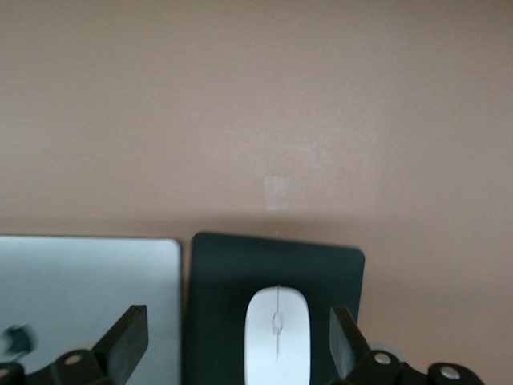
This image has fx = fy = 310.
1. is it lined up with the mouse at <276, 332> within 2 inches or not
Reply YES or NO.
NO
2. Depth of the mouse at <276, 332> from the viewer? In inches, please. Leave out the unit.
10.8
